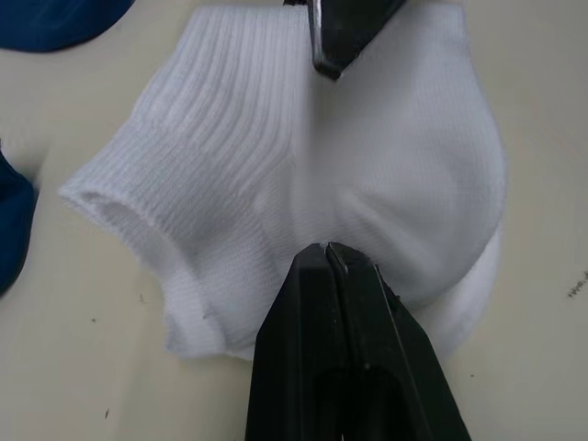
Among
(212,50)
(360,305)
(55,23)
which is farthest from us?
(55,23)

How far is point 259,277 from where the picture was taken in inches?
3.56

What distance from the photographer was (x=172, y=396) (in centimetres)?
9.9

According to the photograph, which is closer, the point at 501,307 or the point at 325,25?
the point at 325,25

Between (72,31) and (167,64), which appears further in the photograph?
(72,31)

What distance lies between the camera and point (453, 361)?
92 mm

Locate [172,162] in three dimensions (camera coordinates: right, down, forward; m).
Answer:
(-0.025, -0.012, 0.076)

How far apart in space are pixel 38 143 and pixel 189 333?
0.128 meters

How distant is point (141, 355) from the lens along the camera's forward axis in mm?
105

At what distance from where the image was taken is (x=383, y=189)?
92mm

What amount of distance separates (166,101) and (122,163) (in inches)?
0.72

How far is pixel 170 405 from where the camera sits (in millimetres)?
98

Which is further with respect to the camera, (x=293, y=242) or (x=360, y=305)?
(x=293, y=242)

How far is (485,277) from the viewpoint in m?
0.093

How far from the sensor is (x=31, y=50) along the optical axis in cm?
19.6

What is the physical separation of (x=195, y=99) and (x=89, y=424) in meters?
0.094

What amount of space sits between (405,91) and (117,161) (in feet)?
0.222

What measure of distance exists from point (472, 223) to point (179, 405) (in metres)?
0.089

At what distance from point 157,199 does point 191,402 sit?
5.8cm

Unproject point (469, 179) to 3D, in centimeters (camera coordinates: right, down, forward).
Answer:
(4.1, -0.9, 8.5)

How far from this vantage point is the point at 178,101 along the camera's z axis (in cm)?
8.0

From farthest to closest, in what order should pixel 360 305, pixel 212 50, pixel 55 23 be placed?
pixel 55 23, pixel 212 50, pixel 360 305

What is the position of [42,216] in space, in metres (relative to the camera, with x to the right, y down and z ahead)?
(-0.097, -0.001, 0.142)
